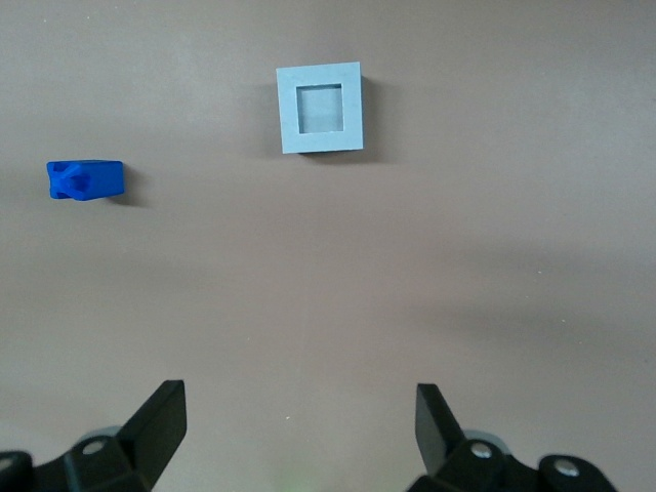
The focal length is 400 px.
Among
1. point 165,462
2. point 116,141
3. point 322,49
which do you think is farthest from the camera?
point 116,141

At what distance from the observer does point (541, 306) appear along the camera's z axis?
1.762 feet

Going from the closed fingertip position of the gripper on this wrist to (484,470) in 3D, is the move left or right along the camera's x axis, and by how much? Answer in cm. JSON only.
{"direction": "right", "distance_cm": 4.5}

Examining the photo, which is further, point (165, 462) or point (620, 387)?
point (620, 387)

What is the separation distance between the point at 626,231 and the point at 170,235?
615mm

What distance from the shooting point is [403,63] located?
485mm

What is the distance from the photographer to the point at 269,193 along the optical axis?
0.538 metres

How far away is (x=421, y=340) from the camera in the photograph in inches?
22.21

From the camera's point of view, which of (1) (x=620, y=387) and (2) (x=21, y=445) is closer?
(1) (x=620, y=387)

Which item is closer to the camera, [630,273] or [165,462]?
[165,462]

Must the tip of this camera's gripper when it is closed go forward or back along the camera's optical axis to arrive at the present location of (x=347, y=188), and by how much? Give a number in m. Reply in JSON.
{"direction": "forward", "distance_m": 0.372}

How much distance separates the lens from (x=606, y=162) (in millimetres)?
490

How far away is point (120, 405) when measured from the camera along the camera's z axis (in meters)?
0.638

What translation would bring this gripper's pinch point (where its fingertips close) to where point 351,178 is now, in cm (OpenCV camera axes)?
(3.4, -14.3, 36.9)

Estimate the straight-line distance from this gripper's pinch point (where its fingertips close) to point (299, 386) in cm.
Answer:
47.4

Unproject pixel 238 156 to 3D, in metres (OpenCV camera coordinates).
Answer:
(-0.127, -0.121, 0.530)

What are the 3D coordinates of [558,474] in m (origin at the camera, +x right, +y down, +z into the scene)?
(0.053, 0.053, 0.091)

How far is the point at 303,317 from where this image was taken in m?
0.573

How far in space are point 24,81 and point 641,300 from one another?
0.885 m

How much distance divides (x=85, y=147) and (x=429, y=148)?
18.60 inches

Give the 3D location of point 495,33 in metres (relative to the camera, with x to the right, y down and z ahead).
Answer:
(0.195, -0.256, 0.469)

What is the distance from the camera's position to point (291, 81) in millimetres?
428

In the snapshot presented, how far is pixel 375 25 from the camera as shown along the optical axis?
47.8 cm

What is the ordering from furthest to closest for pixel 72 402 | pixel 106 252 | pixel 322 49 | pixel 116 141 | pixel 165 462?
1. pixel 72 402
2. pixel 106 252
3. pixel 116 141
4. pixel 322 49
5. pixel 165 462

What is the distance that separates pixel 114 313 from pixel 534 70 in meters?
0.672

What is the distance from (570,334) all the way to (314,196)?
0.401m

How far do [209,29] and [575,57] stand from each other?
17.71 inches
